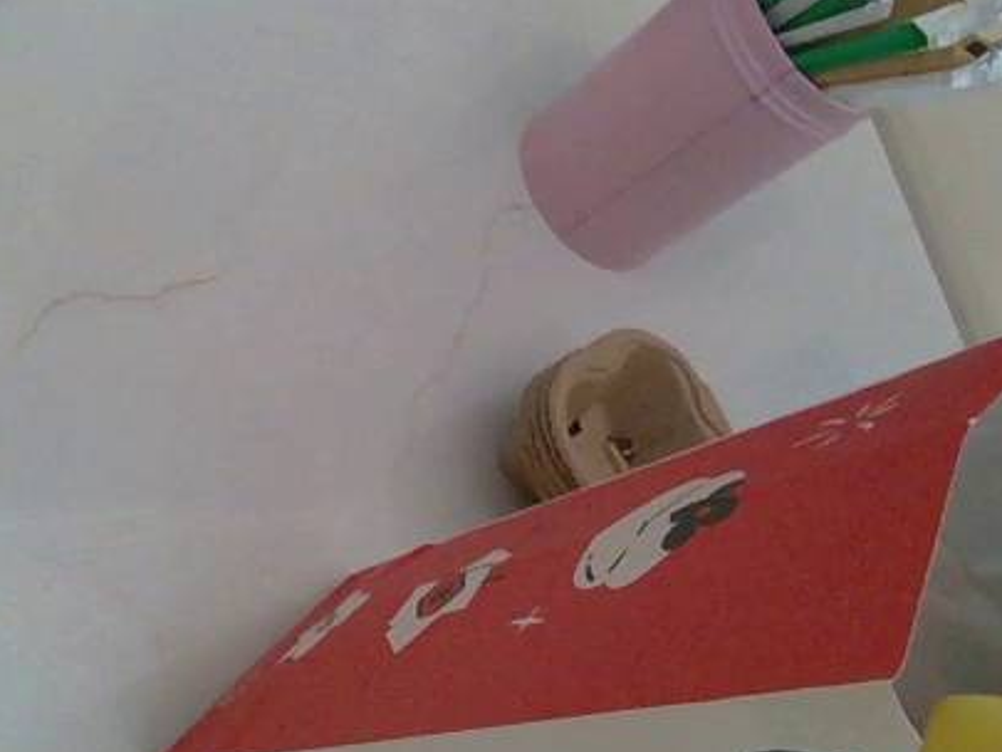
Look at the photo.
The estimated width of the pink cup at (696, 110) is 9 cm.
